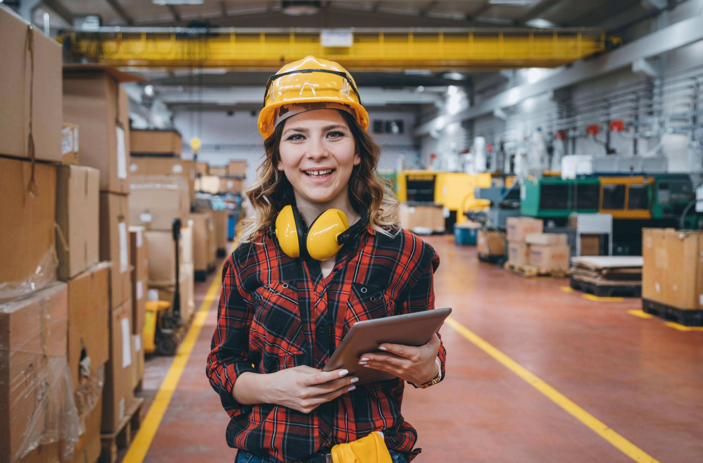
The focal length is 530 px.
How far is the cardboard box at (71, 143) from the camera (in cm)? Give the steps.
Opposite edges: (70, 123), (70, 163)
Real span ~ 18.7 cm
Span in the image = 163 - 123 = 40 px
Depth = focal length * real span / span in the image = 530 * 18.7 / 40 = 247.8 cm
